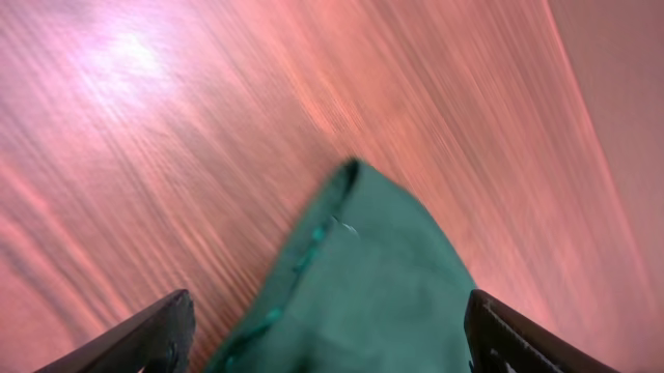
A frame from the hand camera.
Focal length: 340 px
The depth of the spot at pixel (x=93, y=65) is 0.230 meters.
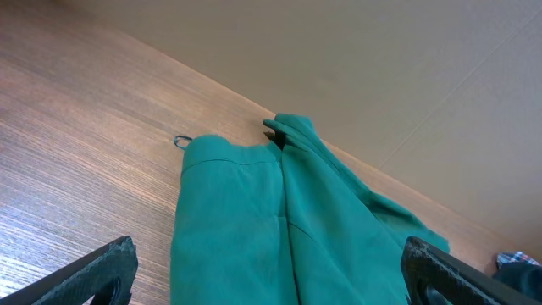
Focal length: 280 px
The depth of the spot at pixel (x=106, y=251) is 0.079 meters.
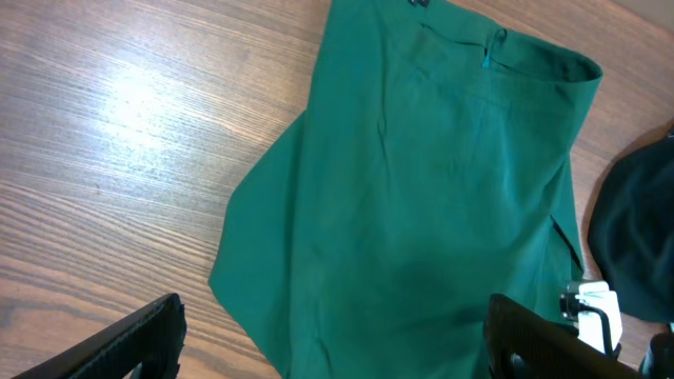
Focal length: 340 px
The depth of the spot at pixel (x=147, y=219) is 0.365 meters.
